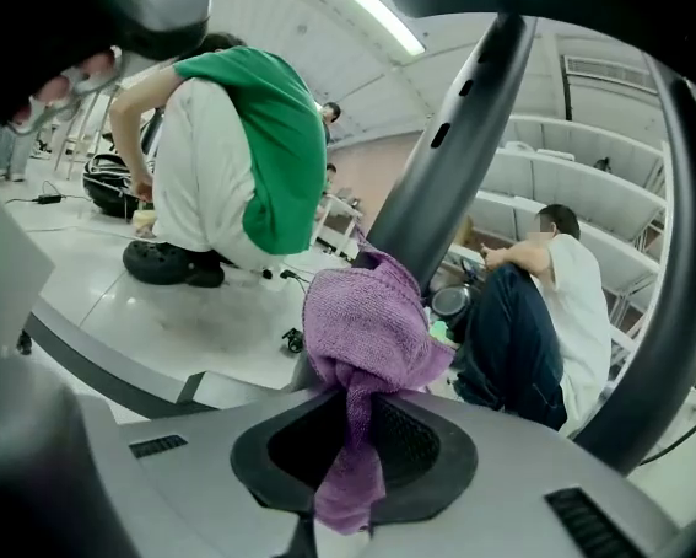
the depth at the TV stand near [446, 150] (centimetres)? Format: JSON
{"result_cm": 8.4}
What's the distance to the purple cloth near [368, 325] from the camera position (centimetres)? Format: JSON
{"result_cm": 9.4}
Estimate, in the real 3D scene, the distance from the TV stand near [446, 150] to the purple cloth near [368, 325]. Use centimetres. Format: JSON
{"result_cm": 10.5}
